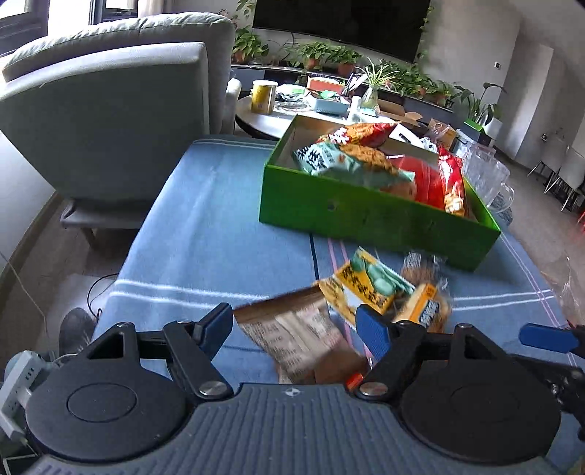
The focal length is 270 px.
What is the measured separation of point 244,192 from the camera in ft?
1.098

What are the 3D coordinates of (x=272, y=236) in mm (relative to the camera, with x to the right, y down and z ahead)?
(-20, -9, 284)

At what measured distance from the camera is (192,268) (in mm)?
235

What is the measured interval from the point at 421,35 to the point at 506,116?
1.965m

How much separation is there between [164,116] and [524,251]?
2.364 ft

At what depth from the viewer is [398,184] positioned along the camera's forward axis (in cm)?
29.0

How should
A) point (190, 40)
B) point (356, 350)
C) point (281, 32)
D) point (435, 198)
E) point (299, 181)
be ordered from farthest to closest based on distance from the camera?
point (281, 32) → point (190, 40) → point (435, 198) → point (299, 181) → point (356, 350)

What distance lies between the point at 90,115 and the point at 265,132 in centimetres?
50.2

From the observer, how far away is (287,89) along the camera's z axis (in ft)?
3.532

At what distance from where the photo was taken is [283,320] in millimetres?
186

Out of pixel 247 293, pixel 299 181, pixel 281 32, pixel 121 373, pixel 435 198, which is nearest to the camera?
pixel 121 373

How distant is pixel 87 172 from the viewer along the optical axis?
56.3 cm

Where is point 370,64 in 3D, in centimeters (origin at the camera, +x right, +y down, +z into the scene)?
(74.2, -172.3, 212.3)

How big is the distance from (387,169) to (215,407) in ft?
0.940

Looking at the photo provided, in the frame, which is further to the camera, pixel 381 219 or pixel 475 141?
pixel 475 141

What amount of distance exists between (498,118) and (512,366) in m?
3.620

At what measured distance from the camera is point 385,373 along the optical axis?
65 mm

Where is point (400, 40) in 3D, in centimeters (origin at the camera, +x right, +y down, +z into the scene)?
(104.3, -197.8, 193.3)

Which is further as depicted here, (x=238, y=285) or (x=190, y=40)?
(x=190, y=40)

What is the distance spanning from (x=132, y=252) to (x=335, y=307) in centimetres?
19.7

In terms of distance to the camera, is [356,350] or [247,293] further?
[247,293]

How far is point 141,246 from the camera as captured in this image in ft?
0.793

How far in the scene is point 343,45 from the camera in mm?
1985
